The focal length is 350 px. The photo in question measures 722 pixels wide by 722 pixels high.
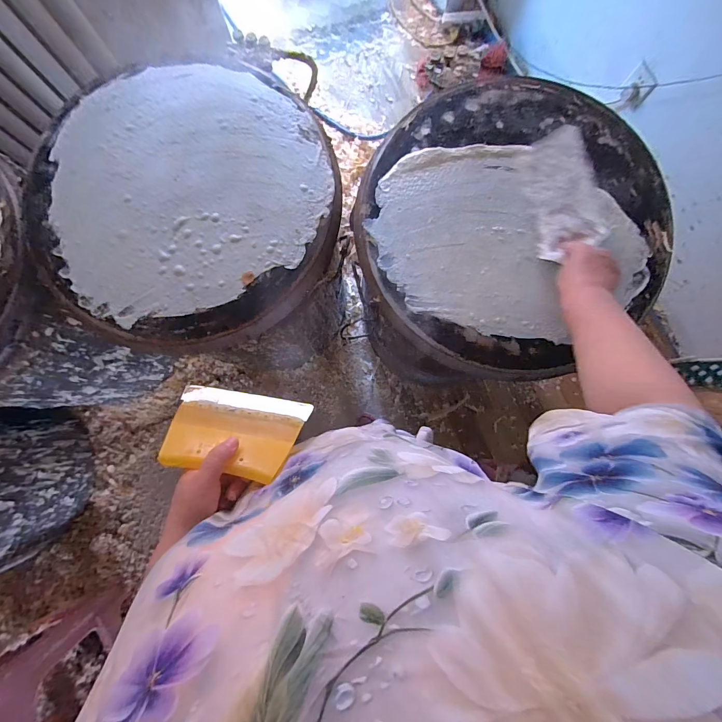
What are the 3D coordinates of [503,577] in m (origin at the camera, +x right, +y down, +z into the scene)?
(0.070, 0.106, 0.172)

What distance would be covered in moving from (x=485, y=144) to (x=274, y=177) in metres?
0.398

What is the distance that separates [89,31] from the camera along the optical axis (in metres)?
0.904

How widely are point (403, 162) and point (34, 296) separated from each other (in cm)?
78.1

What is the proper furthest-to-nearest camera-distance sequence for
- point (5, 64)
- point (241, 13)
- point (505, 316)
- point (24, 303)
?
1. point (241, 13)
2. point (5, 64)
3. point (24, 303)
4. point (505, 316)

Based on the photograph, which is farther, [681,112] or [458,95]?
[681,112]

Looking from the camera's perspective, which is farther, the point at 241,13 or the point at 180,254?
the point at 241,13

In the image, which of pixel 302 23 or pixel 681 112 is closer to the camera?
pixel 681 112

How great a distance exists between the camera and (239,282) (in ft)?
2.099

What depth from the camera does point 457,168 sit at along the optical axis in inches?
25.90

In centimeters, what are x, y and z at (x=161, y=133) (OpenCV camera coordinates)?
(-37.6, -43.0, 66.2)

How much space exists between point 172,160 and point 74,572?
144.8 cm

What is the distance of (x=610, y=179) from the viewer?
25.76 inches

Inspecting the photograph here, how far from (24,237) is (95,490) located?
3.294 feet

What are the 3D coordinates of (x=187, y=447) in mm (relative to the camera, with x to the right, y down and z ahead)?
(-196, 98, 396)

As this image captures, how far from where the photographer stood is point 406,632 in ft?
0.533

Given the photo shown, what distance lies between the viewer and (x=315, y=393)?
1.348 meters

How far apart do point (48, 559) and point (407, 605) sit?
165.5 centimetres

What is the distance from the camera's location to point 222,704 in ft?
0.545

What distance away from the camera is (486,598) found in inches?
6.49

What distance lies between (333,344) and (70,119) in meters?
0.885

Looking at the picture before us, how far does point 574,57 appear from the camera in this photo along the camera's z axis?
1.217 m

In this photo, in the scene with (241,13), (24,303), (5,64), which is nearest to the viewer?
(24,303)
